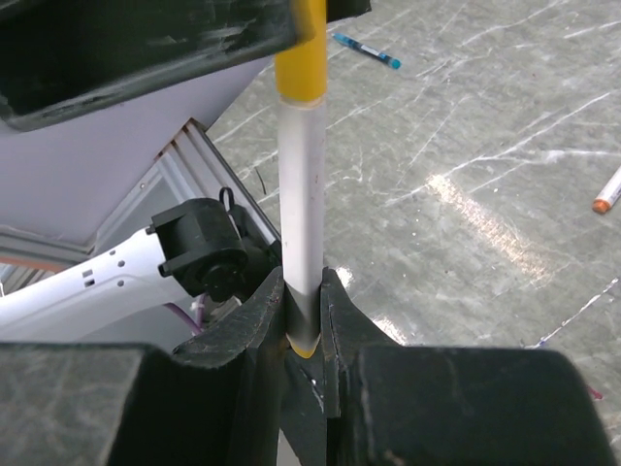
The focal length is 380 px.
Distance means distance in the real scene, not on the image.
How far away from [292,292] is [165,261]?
245 millimetres

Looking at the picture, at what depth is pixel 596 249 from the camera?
1.061 feet

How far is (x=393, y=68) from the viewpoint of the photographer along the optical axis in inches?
18.37

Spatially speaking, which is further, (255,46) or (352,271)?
(352,271)

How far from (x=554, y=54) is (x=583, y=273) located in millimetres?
224

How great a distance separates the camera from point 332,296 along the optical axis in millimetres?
111

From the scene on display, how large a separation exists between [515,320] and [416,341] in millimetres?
90

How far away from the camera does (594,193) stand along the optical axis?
0.34 meters

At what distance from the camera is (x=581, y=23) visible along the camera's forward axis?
380 millimetres

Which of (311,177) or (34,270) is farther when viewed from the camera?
(34,270)

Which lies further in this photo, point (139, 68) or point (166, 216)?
point (166, 216)

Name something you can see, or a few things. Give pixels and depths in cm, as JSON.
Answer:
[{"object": "yellow pen cap", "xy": [301, 69], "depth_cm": 8.7}, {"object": "white pen", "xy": [299, 194], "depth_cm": 10.5}, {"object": "thin blue stick", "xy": [363, 50], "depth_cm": 49.2}]

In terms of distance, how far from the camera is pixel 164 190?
23.50 inches

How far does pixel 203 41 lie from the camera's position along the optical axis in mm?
69

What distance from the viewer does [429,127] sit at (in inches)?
16.70

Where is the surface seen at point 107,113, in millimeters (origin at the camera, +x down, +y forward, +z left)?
(-166, 533, 297)

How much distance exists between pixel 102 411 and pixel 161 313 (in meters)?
0.55

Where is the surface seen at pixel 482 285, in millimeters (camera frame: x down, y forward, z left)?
(51, 356, -154)
